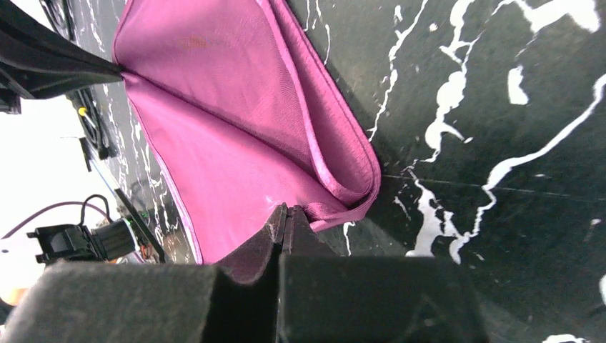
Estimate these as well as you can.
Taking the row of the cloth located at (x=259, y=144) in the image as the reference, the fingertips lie below it.
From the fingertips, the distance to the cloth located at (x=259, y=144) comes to 5.7 cm.
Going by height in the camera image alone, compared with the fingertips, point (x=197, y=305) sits lower.
